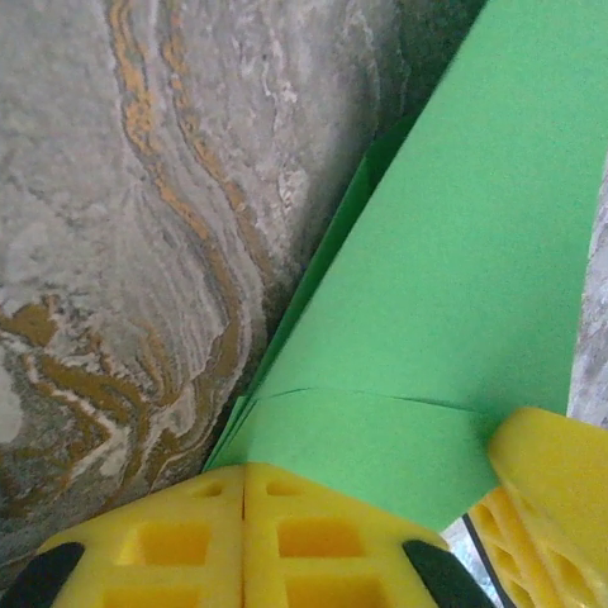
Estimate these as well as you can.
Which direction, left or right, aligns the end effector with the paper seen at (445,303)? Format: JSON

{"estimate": "right"}

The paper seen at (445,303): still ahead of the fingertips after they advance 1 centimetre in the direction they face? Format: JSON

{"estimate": true}

